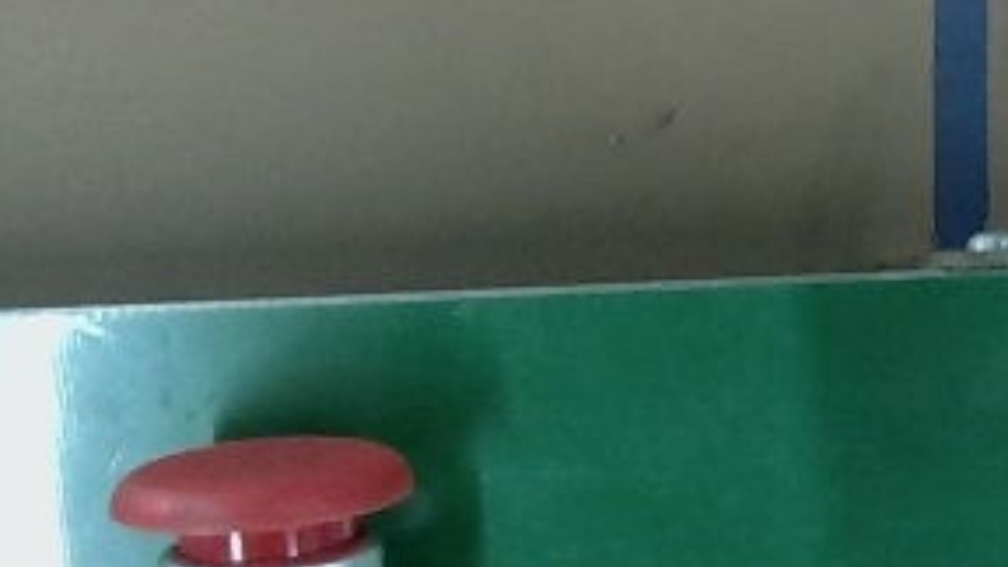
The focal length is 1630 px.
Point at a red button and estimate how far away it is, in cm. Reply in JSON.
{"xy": [253, 498], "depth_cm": 22.1}
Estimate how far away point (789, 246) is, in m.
0.304
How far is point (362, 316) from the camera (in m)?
0.236
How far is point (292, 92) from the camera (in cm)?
30.2
